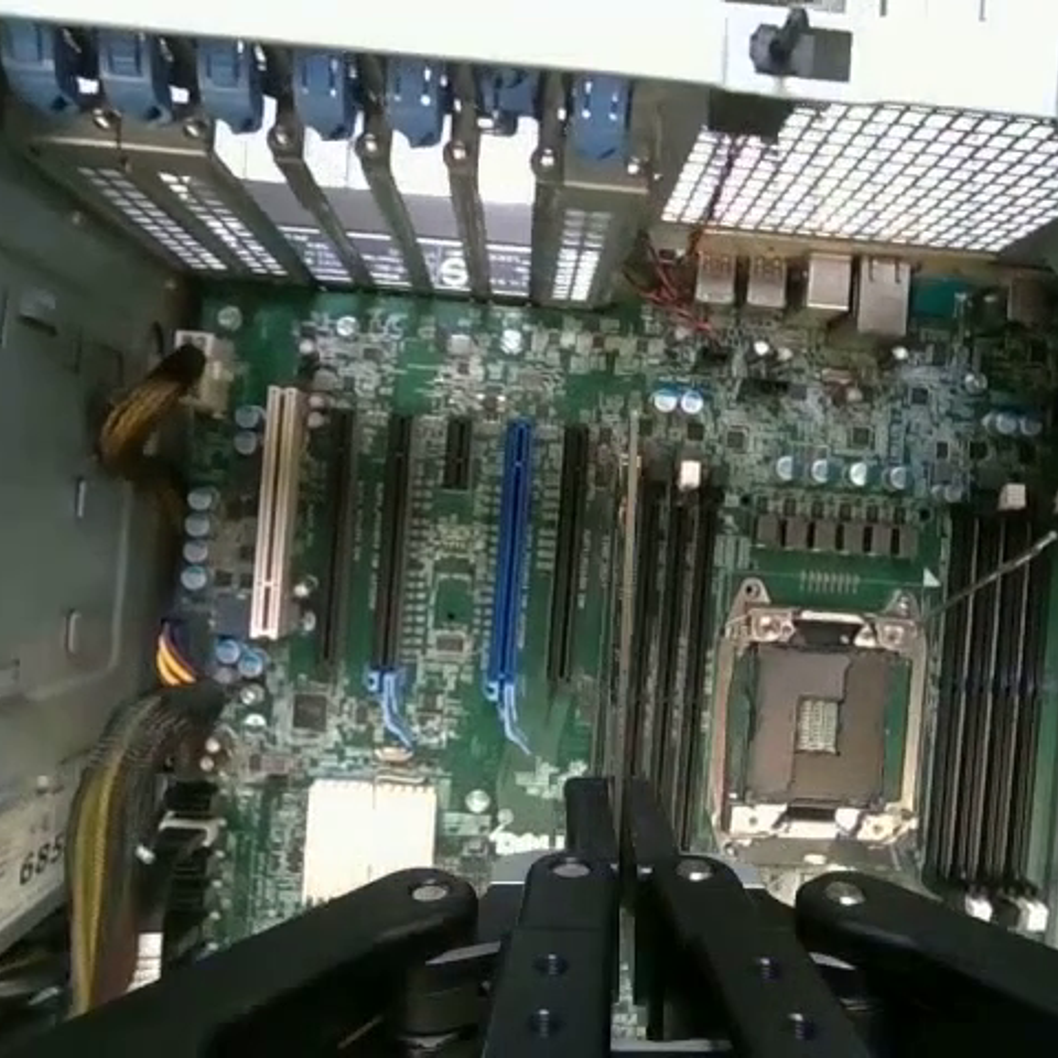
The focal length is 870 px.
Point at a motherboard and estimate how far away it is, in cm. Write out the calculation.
Position in the image: (508, 552)
Endpoints: (175, 615), (1052, 604)
Apparent span = sqrt((1052 - 175)**2 + (615 - 604)**2) = 877 px
Physical span ~ 31.7 cm
Distance = focal length * physical span / apparent span = 870 * 31.7 / 877 = 31.4 cm
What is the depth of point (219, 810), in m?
0.306
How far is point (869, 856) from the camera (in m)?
0.313
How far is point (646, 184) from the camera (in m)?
0.203
